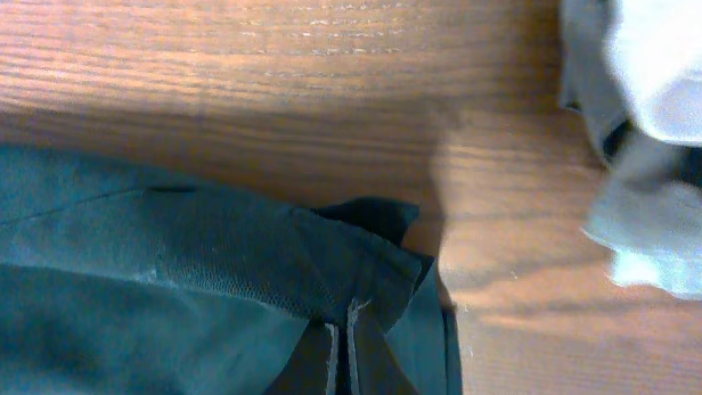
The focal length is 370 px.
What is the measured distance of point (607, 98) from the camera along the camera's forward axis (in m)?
0.12

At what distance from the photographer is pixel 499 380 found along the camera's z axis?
0.20 metres

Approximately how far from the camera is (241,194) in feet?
0.67

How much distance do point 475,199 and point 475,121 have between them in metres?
0.04

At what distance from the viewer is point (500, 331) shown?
0.20m

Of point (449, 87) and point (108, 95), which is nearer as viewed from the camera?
point (449, 87)

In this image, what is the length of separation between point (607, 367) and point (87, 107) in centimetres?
32.8

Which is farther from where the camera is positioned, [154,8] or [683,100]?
[154,8]

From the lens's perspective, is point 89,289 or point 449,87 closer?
point 449,87

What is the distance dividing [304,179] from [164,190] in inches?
3.21

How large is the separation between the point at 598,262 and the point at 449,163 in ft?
0.29

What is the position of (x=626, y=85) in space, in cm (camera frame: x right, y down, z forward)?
(7.3, -3.0, 9.9)

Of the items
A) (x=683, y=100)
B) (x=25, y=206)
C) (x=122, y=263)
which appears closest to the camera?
(x=683, y=100)

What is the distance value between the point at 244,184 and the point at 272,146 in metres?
0.03

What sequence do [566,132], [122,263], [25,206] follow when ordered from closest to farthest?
[566,132] → [122,263] → [25,206]

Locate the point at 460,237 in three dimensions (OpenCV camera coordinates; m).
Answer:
(0.057, 0.021, 0.194)

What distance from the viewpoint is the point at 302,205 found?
20.7 cm

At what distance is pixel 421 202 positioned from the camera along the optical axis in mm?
196

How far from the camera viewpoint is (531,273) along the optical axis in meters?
0.19

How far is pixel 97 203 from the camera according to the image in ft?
0.69

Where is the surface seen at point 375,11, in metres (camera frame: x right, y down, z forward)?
(0.013, -0.096, 0.190)

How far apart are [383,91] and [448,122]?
3.7 cm

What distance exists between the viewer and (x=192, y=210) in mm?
196
